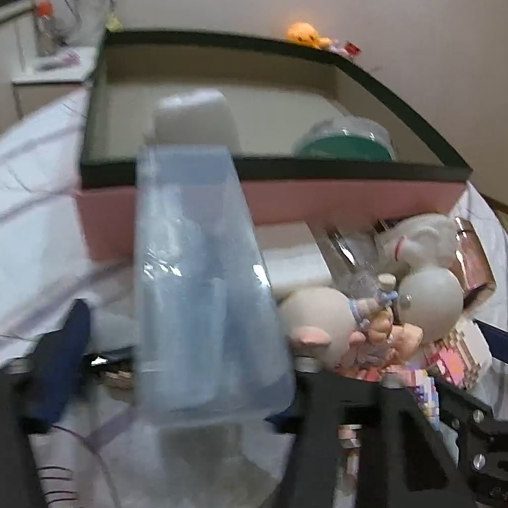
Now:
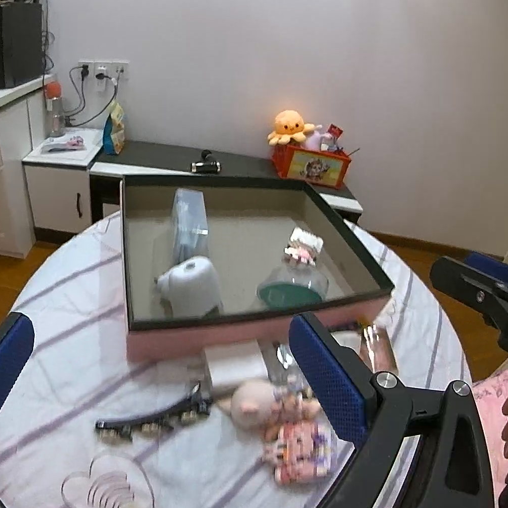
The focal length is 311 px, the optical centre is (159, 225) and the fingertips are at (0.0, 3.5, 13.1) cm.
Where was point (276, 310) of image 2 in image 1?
[333, 160]
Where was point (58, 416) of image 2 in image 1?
out of view
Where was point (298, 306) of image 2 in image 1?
[361, 160]
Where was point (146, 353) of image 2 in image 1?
[115, 235]
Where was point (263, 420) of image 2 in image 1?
[333, 362]
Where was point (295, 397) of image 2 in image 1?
[388, 316]
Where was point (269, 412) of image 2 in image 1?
[346, 346]
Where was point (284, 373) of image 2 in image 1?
[353, 279]
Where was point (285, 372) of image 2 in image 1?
[355, 278]
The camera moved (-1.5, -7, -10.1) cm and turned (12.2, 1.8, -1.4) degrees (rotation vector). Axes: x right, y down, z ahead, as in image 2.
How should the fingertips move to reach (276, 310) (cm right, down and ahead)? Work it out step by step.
In image 1: (333, 160)
Lens distortion: too large to triangulate
Estimated depth ~ 23.3 cm
Right of the camera ~ 9.5 cm
Down from the camera ~ 6.9 cm
From the fingertips = (right, down, depth) - fingertips = (9.5, 6.9, 23.3) - (0.0, 3.5, 13.1) = (9.5, 3.4, 10.2) cm
If I closed now, would that point be between the fingertips? no
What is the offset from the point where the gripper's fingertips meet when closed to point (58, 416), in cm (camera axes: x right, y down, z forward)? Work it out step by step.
In image 1: out of view, so can't triangulate
Estimated depth ~ 19.6 cm
Right of the camera ~ -7.7 cm
Down from the camera ~ 14.6 cm
From the fingertips = (right, down, depth) - fingertips = (-7.7, 14.6, 19.6) - (0.0, 3.5, 13.1) = (-7.7, 11.1, 6.5) cm
If I closed now, would that point be between the fingertips? no
